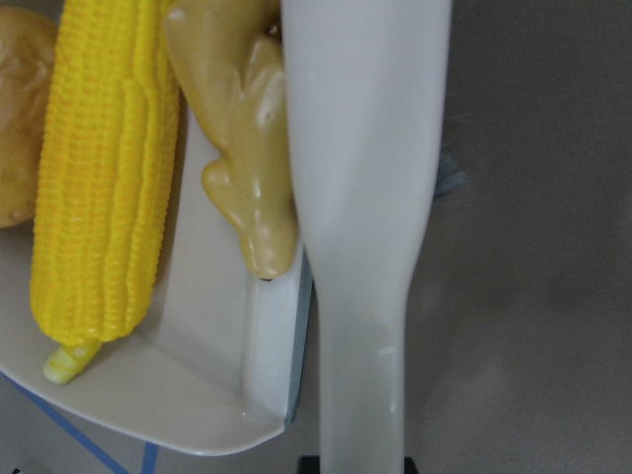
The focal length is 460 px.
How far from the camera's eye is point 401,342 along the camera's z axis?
0.12 m

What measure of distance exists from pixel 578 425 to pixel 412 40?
13.5 centimetres

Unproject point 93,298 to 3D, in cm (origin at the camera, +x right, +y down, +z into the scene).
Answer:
(-9.5, 2.7, 19.4)

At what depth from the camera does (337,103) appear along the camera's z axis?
111 millimetres

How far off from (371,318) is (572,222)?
7.3 centimetres

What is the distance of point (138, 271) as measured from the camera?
0.20 meters

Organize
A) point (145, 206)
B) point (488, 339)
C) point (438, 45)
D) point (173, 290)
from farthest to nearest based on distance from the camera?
point (173, 290) → point (145, 206) → point (488, 339) → point (438, 45)

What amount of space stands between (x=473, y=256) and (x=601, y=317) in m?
0.04

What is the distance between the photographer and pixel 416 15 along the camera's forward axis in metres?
0.11

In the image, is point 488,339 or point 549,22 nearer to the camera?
point 549,22

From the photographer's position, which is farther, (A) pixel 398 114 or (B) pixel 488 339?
(B) pixel 488 339

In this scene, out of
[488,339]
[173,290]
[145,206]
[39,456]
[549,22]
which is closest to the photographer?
[549,22]

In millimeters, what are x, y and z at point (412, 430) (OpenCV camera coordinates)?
(38, 77, 182)

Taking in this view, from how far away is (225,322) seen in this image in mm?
215

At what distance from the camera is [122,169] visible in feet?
0.59

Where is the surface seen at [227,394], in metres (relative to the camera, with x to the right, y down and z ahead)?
(-0.043, 0.077, 0.221)

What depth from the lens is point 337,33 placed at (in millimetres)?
107

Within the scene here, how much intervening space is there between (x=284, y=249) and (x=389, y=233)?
0.06 metres

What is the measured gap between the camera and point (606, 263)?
138 millimetres

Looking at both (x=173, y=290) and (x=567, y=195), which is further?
(x=173, y=290)

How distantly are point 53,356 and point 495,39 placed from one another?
21.7cm

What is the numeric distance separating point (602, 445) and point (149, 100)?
0.664ft

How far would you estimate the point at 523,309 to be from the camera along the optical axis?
15.2 centimetres
